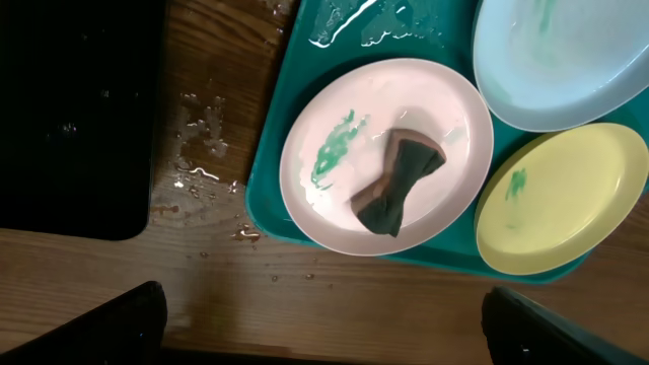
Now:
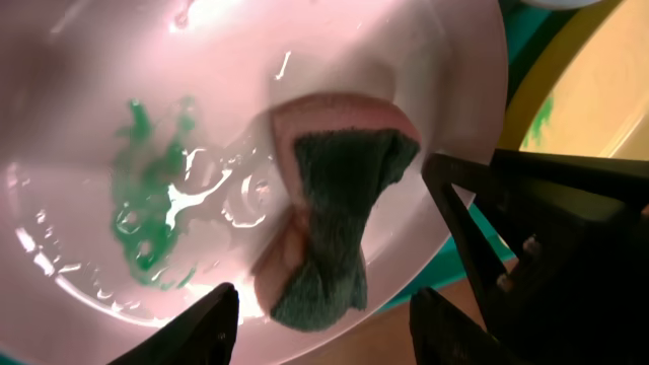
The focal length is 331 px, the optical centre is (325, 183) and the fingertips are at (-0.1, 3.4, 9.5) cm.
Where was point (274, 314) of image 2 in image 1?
[359, 215]
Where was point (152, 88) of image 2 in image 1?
[359, 107]
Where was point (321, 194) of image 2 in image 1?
[401, 166]
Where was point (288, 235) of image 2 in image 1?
[376, 185]
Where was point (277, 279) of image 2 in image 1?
[365, 201]
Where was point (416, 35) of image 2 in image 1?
[458, 121]
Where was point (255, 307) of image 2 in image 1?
[348, 215]
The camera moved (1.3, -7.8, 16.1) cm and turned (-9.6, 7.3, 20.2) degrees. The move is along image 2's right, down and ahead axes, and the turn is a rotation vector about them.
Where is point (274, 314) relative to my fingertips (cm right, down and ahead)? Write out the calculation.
In image 1: (359, 215)
Lens distortion: small
Without the rotation = (359, 215) rotated by (9.6, -7.3, -20.2) degrees = (317, 154)
Parallax in y = 154 - 314 = -160 px
Pixels from centre = 154 - 183 = -29 px
Depth = (focal length * move down - pixels from centre * move ahead) / parallax = (331 * (-7.8) - (-29) * 16.1) / (-160) = (-2581.8 - (-466.9)) / (-160) = -2114.9 / (-160) = 13.2 cm
Right of the camera = (x - centre x) * depth / focal length = (274 - 325) * 13.2 / 331 = -2.0 cm
Down from the camera = (y - centre y) * depth / focal length = (314 - 183) * 13.2 / 331 = 5.2 cm
Offset = (right, down, depth) - fingertips = (-2.0, 5.2, 13.2) - (-0.1, 3.4, 9.5) = (-1.9, 1.8, 3.7) cm
Is that point where the fingertips would close? no
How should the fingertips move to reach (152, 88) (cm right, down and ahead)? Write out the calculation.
In image 1: (359, 107)
Lens distortion: small
Without the rotation = (359, 107) rotated by (9.6, -7.3, -20.2) degrees = (278, 47)
Parallax in x = 278 - 152 = 126 px
Pixels from centre = 278 - 325 = -47 px
Depth = (focal length * move right - pixels from centre * move ahead) / parallax = (331 * 1.3 - (-47) * 16.1) / 126 = (430.3 - (-756.7)) / 126 = 1187 / 126 = 9.4 cm
Right of the camera = (x - centre x) * depth / focal length = (152 - 325) * 9.4 / 331 = -4.9 cm
Down from the camera = (y - centre y) * depth / focal length = (88 - 183) * 9.4 / 331 = -2.7 cm
Offset = (right, down, depth) - fingertips = (-4.9, -2.7, 9.4) - (-0.1, 3.4, 9.5) = (-4.8, -6.1, -0.1) cm
Is that point where the fingertips would close? no
